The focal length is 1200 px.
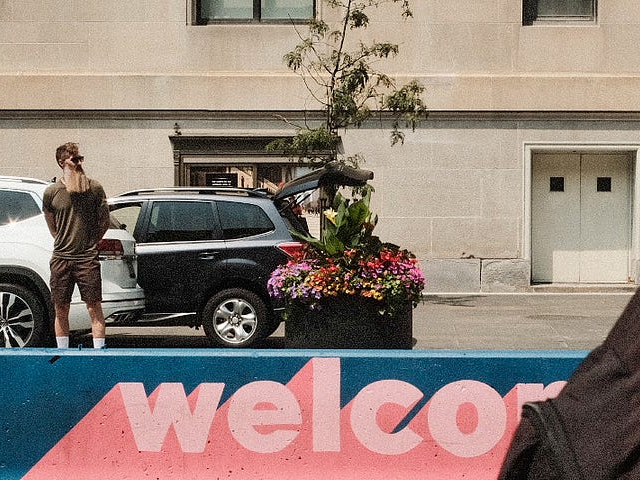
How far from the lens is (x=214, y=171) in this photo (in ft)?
69.6

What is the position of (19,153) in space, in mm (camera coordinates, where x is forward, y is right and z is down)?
(21073, -5163, -1493)

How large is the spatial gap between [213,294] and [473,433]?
24.6 ft

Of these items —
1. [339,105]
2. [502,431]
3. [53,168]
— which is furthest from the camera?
[53,168]

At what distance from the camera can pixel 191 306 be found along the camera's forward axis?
42.8 feet

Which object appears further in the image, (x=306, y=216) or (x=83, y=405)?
(x=306, y=216)

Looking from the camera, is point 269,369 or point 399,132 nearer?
point 269,369

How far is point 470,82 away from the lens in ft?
67.2

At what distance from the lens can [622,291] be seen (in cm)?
2082

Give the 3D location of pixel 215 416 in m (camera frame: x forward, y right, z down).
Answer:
(5.88, -0.51, 0.86)

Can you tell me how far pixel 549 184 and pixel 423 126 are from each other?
2563 millimetres

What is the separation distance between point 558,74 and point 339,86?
4348 mm

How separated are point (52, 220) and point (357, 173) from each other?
3.03 meters

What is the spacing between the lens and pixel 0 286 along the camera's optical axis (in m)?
12.5

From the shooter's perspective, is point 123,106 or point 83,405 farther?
point 123,106

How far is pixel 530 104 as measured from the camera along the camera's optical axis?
66.9ft

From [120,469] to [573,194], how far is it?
16.3 m

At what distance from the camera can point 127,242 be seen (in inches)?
489

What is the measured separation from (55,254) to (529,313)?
8.07m

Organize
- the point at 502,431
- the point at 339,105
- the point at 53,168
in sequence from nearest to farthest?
1. the point at 502,431
2. the point at 339,105
3. the point at 53,168

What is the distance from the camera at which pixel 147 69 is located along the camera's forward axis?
21.0 meters

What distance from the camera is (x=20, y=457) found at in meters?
5.97

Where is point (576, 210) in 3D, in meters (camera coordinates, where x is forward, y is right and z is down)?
(21.21, 4.60, -0.53)
